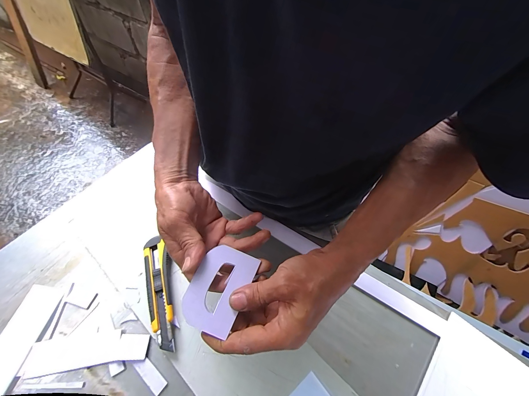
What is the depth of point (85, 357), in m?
0.309
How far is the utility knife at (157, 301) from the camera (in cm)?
34.8
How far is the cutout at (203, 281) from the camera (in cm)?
24.2
